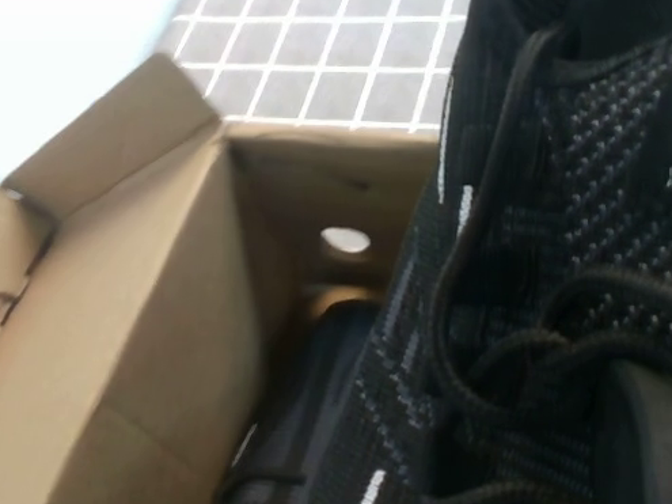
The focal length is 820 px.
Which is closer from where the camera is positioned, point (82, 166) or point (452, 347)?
point (452, 347)

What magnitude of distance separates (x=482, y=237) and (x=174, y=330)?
0.242 m

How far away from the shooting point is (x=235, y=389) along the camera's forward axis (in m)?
0.398

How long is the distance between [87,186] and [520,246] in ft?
1.197

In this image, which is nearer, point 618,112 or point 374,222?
point 618,112

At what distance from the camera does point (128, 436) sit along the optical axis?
328mm

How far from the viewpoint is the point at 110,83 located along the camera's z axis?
585mm

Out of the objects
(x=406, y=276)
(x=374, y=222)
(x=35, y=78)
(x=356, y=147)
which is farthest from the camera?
(x=35, y=78)

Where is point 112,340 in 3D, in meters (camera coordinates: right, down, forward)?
(-0.089, 0.035, 0.333)

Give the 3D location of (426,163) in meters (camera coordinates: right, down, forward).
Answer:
(0.038, -0.037, 0.343)

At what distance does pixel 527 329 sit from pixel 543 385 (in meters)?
0.010

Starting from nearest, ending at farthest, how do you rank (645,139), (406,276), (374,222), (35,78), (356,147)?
(645,139) < (406,276) < (356,147) < (374,222) < (35,78)

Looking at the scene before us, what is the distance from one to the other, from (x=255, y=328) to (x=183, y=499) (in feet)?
0.292

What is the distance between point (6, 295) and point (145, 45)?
0.240 metres

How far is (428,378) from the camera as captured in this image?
0.132 metres

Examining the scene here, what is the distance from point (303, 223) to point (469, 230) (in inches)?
11.27

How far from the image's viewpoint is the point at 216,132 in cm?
37.9

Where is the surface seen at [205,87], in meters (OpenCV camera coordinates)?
(-0.093, -0.118, 0.595)

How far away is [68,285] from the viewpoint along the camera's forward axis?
40.8 centimetres

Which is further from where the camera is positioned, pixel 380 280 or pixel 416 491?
pixel 380 280

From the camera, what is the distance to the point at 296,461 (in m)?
0.341

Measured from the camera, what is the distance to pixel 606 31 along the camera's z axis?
0.136 m

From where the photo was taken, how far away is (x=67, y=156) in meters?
0.441
